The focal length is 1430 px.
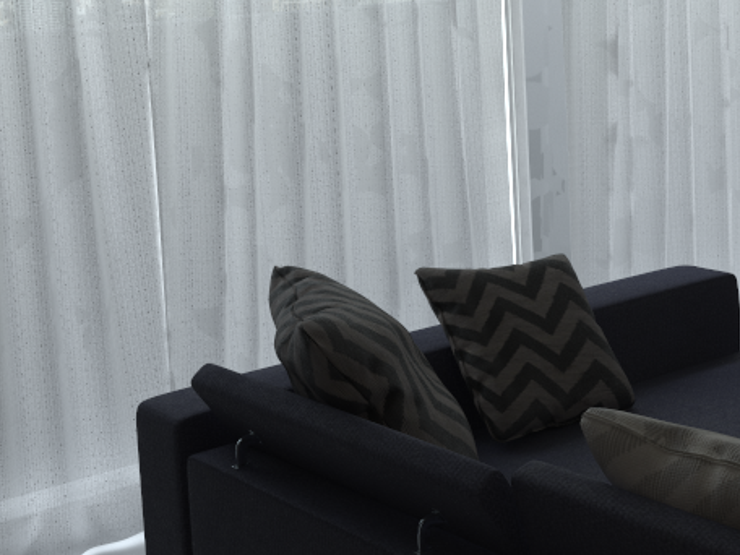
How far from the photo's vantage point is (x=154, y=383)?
3.44m

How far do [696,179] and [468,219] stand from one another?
96 centimetres

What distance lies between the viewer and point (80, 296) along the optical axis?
129 inches

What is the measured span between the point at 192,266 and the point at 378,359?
1.12 meters

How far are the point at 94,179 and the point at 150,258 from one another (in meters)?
0.23

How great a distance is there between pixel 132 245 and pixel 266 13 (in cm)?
67

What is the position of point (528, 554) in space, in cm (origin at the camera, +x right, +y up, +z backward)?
(23, -40, -214)

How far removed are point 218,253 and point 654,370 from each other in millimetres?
1093

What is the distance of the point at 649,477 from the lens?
1.93m

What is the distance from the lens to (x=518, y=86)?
4.11 metres

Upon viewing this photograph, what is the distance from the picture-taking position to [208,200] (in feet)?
11.3

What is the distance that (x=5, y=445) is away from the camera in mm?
3225

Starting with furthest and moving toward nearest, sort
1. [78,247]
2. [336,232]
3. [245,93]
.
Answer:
[336,232] > [245,93] > [78,247]

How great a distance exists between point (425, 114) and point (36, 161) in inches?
45.1

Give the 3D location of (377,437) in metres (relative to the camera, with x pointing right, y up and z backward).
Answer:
(0.01, -0.25, -2.27)

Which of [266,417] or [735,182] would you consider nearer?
[266,417]

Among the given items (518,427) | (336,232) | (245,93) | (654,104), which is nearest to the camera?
(518,427)

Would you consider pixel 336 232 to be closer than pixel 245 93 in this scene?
No

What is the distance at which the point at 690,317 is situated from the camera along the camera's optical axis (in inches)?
141

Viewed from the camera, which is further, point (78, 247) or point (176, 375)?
point (176, 375)

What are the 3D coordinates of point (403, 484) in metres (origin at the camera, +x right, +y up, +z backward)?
(0.05, -0.31, -2.24)

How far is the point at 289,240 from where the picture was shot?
11.8 ft

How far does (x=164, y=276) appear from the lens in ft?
11.2
